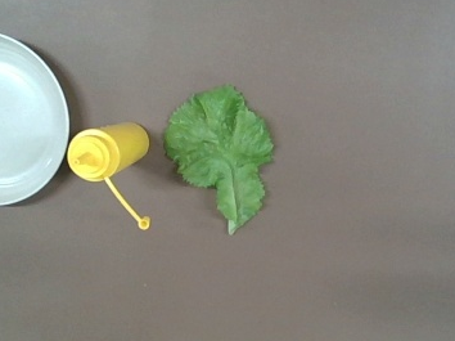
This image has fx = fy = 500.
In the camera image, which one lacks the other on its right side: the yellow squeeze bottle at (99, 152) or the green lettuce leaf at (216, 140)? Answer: The green lettuce leaf.
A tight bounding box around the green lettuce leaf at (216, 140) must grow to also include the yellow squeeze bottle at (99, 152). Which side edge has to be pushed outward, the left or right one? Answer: Left.
